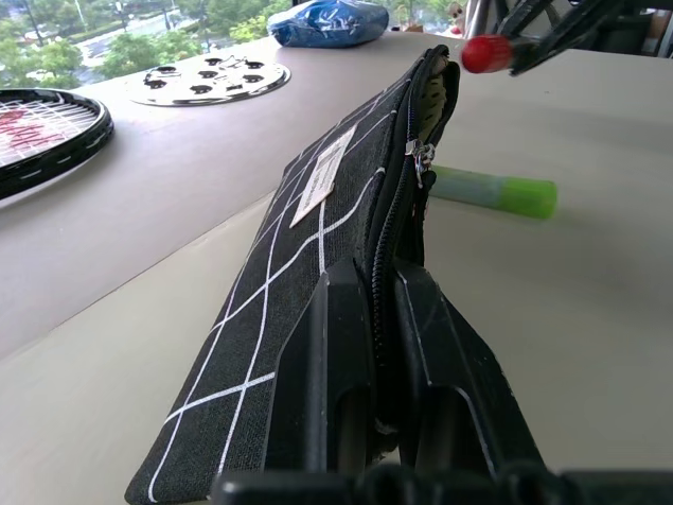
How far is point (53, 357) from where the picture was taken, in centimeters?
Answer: Roughly 16.9 cm.
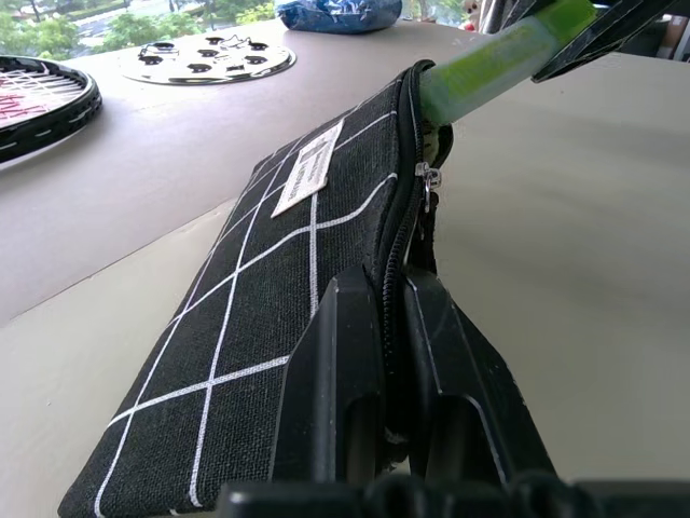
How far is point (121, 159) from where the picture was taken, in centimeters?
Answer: Roughly 27.5 cm.
